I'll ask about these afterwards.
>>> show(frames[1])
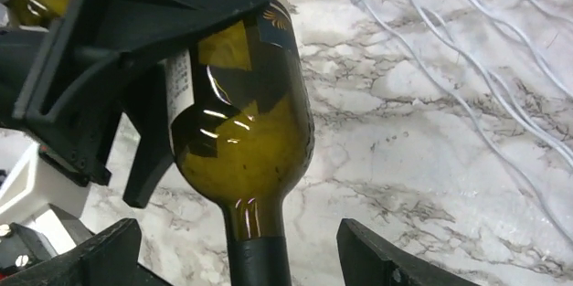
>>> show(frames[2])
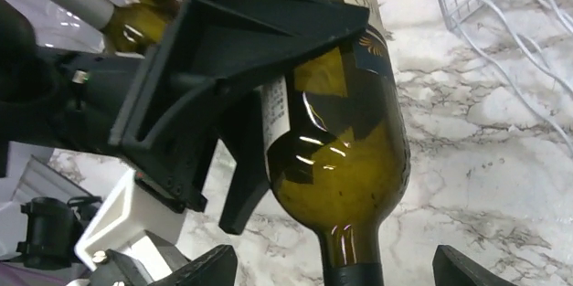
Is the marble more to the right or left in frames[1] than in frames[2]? left
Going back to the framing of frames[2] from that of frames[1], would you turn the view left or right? left
